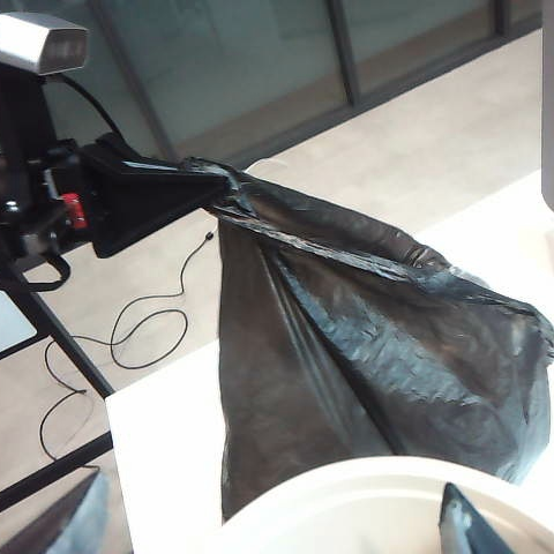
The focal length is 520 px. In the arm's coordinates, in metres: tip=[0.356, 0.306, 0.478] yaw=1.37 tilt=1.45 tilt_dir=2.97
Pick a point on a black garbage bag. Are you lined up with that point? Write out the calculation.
Black garbage bag: pixel (362, 349)
Where the gripper would land, going straight down: below the picture
Error right in the picture ≈ -0.009 m
Error up in the picture ≈ 0.187 m
Picture right, in the arm's axes = (cos(yaw), sin(yaw)) = (cos(1.37), sin(1.37)) = (0.199, 0.980)
Picture up, in the arm's axes = (-sin(yaw), cos(yaw)) = (-0.980, 0.199)
Move = error right × picture right + error up × picture up = -0.009 × (0.199, 0.980) + 0.187 × (-0.980, 0.199) = (-0.185, 0.028) m
New position = tip + move = (0.356, 0.306) + (-0.185, 0.028) = (0.171, 0.334) m
Length of the move = √((-0.185)² + 0.028²) = 0.187 m
Lined up (within 0.02 m)? 0.187 ≥ 0.02, so no
